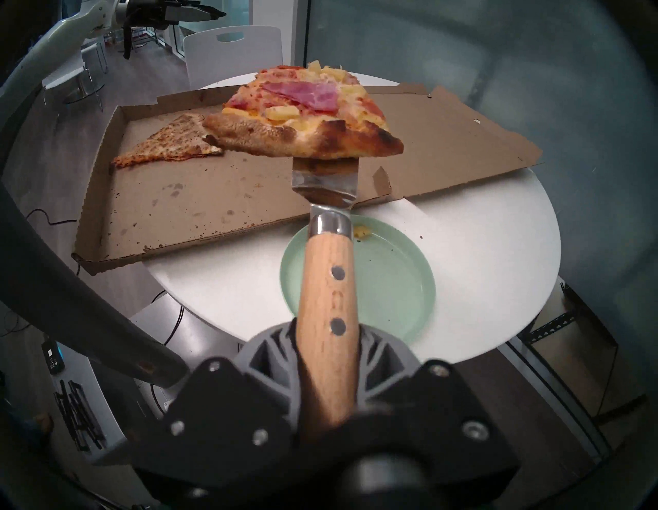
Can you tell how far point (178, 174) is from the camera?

38.5 cm

